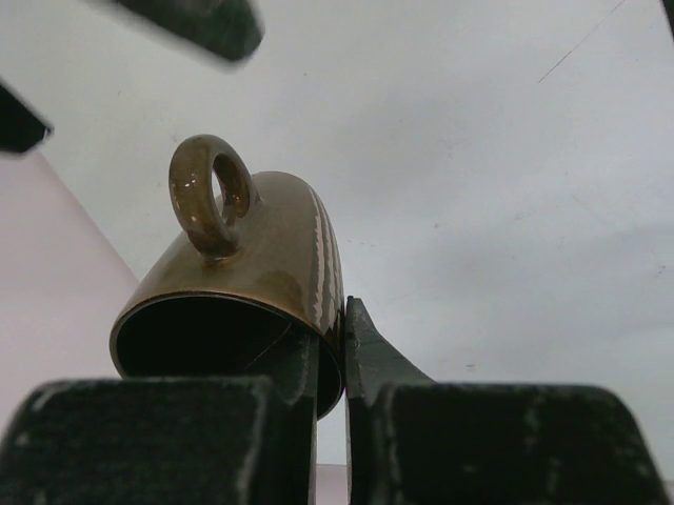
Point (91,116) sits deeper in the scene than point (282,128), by 11.7 cm.
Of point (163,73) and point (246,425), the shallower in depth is point (246,425).
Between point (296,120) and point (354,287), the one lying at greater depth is point (354,287).
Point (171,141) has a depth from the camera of 47.7 cm.
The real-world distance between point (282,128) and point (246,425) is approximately 39.6 cm.
